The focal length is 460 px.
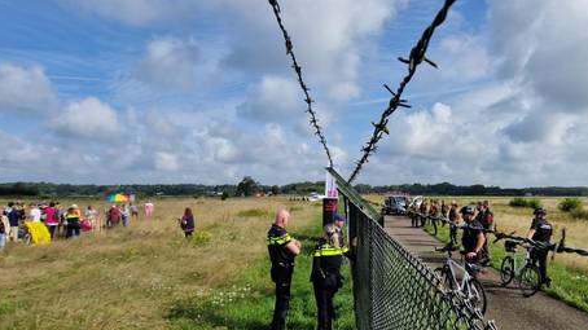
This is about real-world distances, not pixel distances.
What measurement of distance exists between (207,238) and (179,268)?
7259 millimetres

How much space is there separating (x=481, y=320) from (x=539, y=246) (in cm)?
75

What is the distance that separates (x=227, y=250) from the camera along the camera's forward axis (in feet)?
58.0

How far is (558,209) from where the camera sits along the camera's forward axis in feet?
166

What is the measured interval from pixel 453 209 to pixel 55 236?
18.6 m

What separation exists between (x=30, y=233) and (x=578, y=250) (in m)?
23.0

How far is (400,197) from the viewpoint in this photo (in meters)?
39.8

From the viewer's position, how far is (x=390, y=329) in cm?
324

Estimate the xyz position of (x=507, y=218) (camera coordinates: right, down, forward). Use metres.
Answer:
(19.24, 4.81, 39.20)

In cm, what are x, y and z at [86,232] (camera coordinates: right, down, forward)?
(-1014, 348, 2502)

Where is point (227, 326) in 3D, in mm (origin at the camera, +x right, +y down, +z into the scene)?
(-1092, 2776, 8015)

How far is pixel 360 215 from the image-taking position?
498 cm

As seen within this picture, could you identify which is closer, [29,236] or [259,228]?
[29,236]

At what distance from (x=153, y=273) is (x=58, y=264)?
417cm

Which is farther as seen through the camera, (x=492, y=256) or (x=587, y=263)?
(x=492, y=256)

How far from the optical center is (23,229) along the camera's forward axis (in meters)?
22.4

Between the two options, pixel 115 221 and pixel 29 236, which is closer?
pixel 29 236

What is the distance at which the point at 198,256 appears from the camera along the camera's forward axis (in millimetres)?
16309

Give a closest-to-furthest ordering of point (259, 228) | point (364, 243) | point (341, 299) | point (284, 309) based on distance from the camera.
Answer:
point (364, 243)
point (284, 309)
point (341, 299)
point (259, 228)

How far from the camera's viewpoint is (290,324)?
8077mm

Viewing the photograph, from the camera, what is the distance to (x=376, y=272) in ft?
12.1

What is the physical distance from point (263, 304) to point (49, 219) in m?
16.5

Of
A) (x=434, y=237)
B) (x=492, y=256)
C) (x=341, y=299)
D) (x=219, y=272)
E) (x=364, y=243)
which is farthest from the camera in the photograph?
(x=434, y=237)
